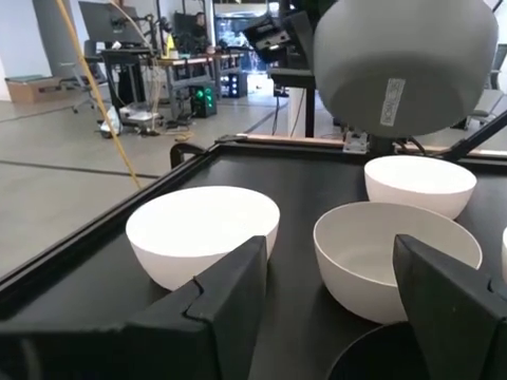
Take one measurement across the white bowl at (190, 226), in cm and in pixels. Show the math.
Real size ≈ 15.3 cm
Opposite edges: (136, 253), (275, 205)
Apparent size = √((275 - 136)² + (253 - 205)²) = 147 px
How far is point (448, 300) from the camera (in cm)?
7.4
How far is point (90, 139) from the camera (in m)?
3.85
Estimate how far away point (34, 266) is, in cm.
36.1
